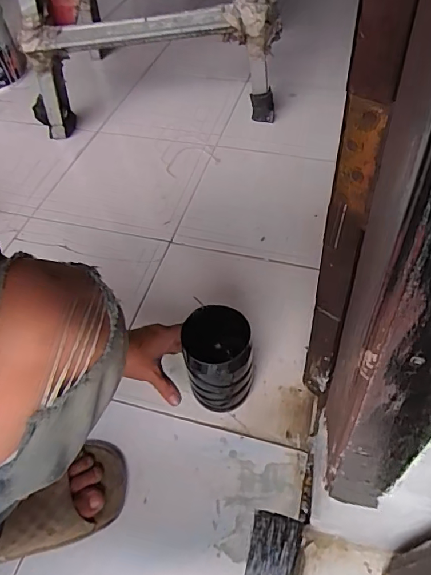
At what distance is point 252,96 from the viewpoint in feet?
3.18

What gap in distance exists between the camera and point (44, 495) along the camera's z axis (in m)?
0.54

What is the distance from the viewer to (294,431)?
1.981 feet

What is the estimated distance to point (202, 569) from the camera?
1.748 ft

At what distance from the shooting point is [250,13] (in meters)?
0.80

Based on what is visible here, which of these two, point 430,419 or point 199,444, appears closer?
point 430,419

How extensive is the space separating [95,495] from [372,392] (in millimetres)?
424

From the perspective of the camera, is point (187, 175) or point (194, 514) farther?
point (187, 175)

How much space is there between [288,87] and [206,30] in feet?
1.05

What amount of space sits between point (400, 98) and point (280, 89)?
0.91 m

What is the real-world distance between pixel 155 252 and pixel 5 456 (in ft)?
1.73

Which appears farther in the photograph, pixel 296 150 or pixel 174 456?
pixel 296 150

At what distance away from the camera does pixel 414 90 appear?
241mm

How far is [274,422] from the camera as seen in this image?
614 mm

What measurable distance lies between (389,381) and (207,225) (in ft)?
1.98

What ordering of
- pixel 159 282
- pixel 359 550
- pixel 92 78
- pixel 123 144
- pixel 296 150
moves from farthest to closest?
pixel 92 78
pixel 123 144
pixel 296 150
pixel 159 282
pixel 359 550

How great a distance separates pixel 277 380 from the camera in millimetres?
642

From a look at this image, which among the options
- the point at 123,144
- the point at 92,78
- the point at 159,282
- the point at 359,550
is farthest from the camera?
the point at 92,78

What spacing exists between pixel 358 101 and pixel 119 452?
0.51m

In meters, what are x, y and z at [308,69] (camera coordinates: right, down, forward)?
(0.277, -0.645, 1.246)

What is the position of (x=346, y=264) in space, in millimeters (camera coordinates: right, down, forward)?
(117, -21, 397)

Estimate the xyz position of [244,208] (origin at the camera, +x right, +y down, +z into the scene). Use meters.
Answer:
(0.056, -0.154, 0.844)

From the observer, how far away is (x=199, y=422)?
0.62 m
